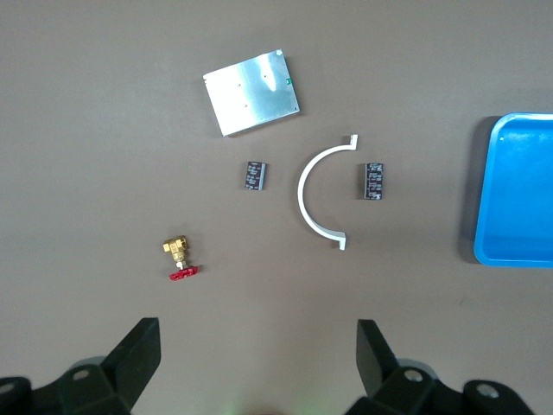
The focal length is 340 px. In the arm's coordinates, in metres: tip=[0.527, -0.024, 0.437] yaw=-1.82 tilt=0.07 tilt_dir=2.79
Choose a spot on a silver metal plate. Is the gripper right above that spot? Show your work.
Silver metal plate: at (252, 94)
Where the gripper would land: (275, 206)
Offset right in the picture ≈ -0.031 m
Offset up in the picture ≈ 0.186 m
Picture right, in the arm's axes = (cos(yaw), sin(yaw)) = (cos(-1.82), sin(-1.82)) = (-0.247, -0.969)
Picture up, in the arm's axes = (-sin(yaw), cos(yaw)) = (0.969, -0.247)
Move = offset right × picture right + offset up × picture up = -0.031 × (-0.247, -0.969) + 0.186 × (0.969, -0.247) = (0.188, -0.016) m
Goal = tip + move = (0.527, -0.024) + (0.188, -0.016) = (0.715, -0.040) m
Distance to move = √(0.188² + (-0.016)²) = 0.189 m
Lined up (within 0.02 m)? 0.189 ≥ 0.02, so no
